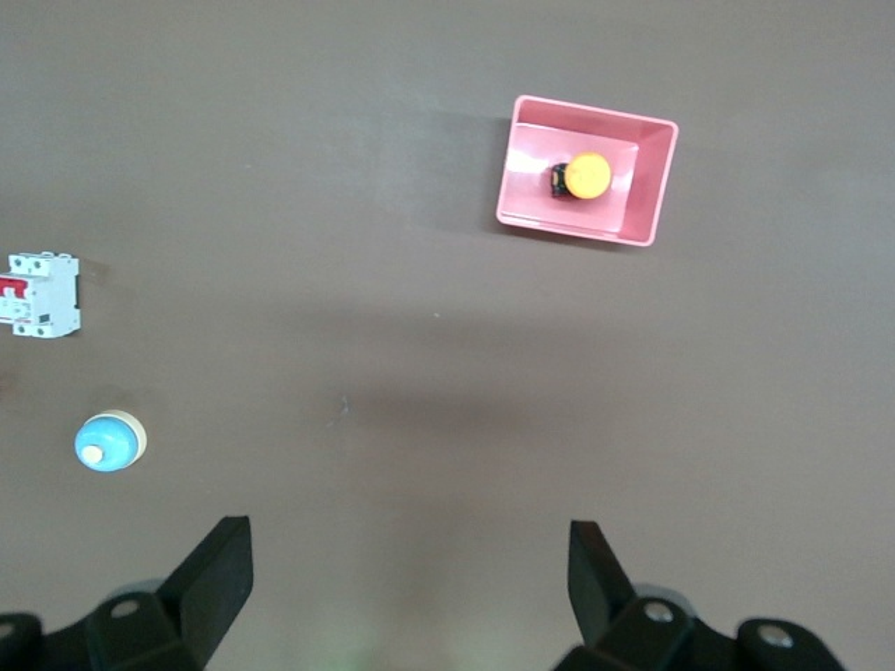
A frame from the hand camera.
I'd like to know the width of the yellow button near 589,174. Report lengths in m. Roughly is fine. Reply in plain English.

The yellow button near 589,174 has a width of 0.04 meters.

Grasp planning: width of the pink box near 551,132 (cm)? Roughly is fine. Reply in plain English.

The real-world width of the pink box near 551,132 is close to 15 centimeters.

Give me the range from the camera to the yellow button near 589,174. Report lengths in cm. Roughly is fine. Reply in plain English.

Seen from the camera, the yellow button near 589,174 lies at a depth of 46 centimeters.

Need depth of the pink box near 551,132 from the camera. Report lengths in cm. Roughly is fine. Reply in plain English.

Relative to the camera, the pink box near 551,132 sits at a depth of 53 centimeters.

